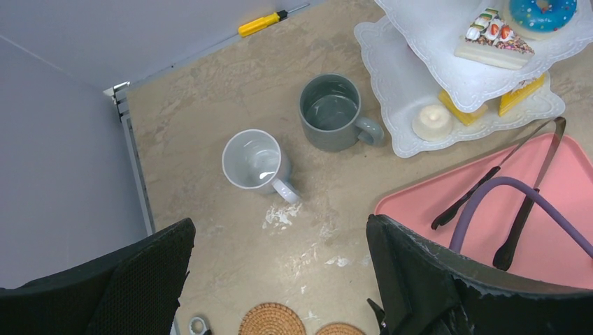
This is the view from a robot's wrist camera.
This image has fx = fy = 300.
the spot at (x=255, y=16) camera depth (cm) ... 57.2
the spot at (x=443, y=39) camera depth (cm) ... 35.3
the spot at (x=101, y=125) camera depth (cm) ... 57.0
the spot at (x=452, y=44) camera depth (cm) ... 35.0
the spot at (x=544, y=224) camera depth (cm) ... 41.7
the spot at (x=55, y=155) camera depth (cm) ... 44.8
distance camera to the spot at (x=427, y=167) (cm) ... 46.2
